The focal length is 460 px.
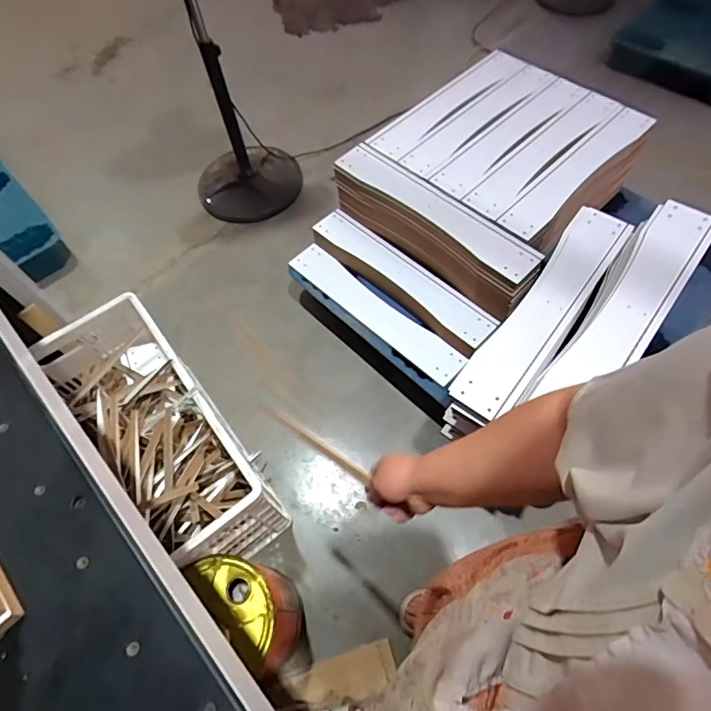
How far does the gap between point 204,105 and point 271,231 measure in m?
0.648

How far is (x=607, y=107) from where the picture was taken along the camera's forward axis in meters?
1.457

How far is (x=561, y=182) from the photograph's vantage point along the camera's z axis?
1441 millimetres

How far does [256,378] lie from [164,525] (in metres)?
0.558

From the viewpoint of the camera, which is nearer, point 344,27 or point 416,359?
point 416,359

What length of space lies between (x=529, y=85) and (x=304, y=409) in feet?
4.211

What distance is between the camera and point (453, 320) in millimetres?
1255

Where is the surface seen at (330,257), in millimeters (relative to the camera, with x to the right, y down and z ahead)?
(-77, -302, 1407)

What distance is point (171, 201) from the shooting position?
1.763 m

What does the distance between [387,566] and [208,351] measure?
2.722ft

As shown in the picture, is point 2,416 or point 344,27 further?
point 344,27

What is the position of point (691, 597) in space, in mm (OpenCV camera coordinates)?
(123, 89, 167)

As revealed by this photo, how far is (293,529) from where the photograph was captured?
123.3 cm

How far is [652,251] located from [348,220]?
802 mm

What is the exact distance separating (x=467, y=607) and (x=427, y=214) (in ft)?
3.099

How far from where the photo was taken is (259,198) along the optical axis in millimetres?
1736

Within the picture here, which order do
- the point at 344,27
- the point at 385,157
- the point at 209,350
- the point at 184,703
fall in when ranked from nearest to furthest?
1. the point at 184,703
2. the point at 385,157
3. the point at 209,350
4. the point at 344,27

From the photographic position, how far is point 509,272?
3.661 ft

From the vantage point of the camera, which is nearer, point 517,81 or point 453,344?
point 453,344

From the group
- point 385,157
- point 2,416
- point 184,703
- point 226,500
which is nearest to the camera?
point 184,703

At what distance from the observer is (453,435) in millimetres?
1149

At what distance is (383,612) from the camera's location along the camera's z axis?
3.708 ft

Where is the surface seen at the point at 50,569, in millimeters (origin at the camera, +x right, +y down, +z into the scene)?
(-252, 176, 375)
